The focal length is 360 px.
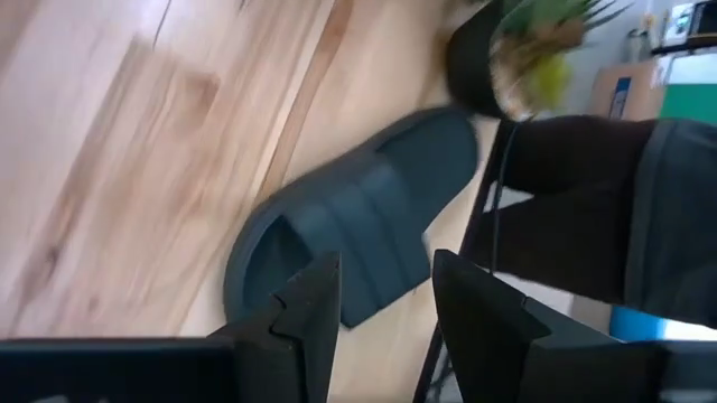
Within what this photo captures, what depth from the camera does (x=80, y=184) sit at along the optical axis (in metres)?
0.165

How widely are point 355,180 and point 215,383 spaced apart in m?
0.190

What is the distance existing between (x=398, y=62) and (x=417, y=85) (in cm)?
2.8

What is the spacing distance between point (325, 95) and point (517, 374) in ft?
0.708

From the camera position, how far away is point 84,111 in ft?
0.534

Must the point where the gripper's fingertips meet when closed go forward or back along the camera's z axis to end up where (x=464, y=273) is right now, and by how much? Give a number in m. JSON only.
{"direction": "back", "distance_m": 0.023}

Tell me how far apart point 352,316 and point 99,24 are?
196mm

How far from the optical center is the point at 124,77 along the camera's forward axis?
17.1 cm

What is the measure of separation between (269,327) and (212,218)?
0.539 ft

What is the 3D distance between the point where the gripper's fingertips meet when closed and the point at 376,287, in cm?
11.8

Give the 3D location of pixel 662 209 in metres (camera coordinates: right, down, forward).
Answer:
(0.478, 0.008, 0.568)

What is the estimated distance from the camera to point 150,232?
0.188 metres

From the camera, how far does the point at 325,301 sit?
0.074 m

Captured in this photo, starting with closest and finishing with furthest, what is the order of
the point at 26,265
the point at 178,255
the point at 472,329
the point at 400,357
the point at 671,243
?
the point at 472,329, the point at 26,265, the point at 178,255, the point at 400,357, the point at 671,243

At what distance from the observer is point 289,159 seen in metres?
0.235

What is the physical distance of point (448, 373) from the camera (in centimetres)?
35.8

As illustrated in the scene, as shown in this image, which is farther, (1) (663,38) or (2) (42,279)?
(1) (663,38)

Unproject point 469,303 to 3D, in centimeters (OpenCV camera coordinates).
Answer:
(2.4, 2.2, 7.9)

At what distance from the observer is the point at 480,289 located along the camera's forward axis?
7.7cm

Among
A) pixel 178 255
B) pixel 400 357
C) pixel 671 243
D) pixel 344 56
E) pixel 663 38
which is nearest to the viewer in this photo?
pixel 178 255

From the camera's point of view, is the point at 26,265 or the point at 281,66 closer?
the point at 26,265

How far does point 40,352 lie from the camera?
0.109 ft

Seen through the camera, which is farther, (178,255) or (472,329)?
(178,255)

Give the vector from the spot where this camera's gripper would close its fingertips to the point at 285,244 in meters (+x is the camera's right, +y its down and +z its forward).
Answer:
(-0.054, 0.004, 0.102)

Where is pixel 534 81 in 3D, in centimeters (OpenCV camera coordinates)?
(13.3, -9.4, 27.5)

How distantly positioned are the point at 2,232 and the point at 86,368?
0.171 meters

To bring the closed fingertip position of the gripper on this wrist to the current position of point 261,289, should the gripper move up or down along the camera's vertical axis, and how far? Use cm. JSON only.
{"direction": "down", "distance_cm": 3.0}
